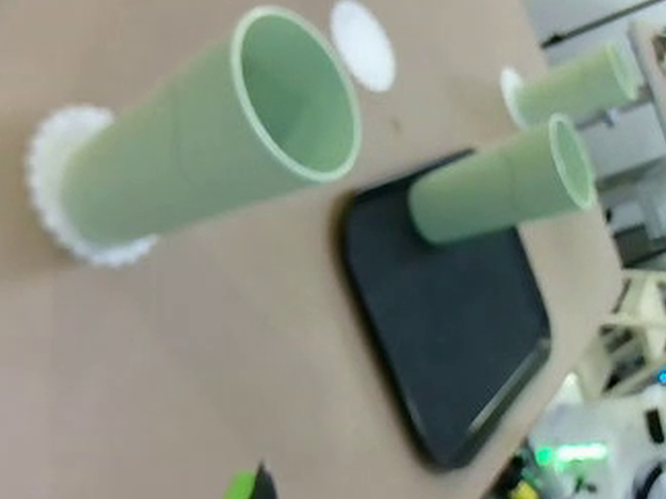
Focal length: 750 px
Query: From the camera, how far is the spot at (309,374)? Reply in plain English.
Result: Its depth is about 537 mm.
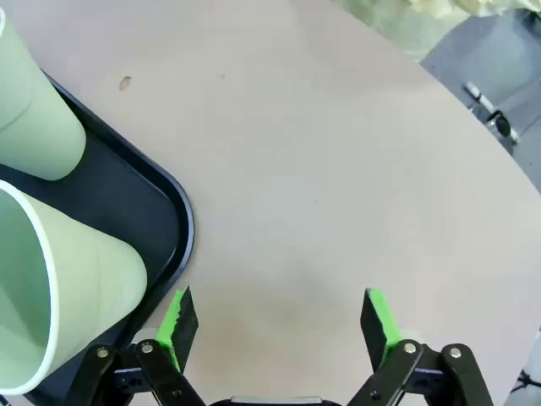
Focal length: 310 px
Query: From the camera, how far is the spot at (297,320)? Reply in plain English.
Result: Its depth is about 246 mm.
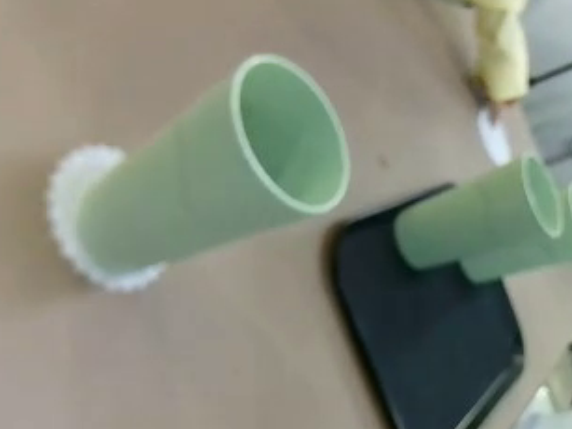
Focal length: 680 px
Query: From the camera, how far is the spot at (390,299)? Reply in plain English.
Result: Its depth is about 661 mm.
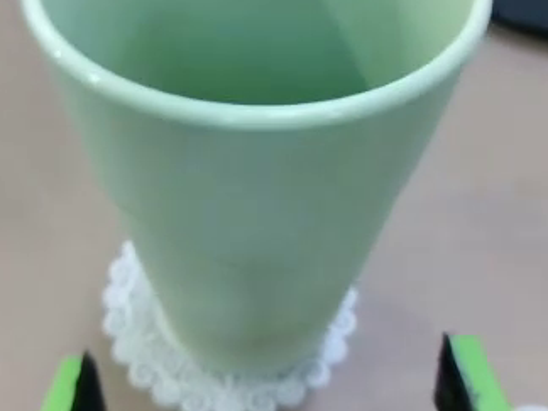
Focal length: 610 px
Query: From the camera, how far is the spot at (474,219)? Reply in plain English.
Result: Its depth is about 264 mm.
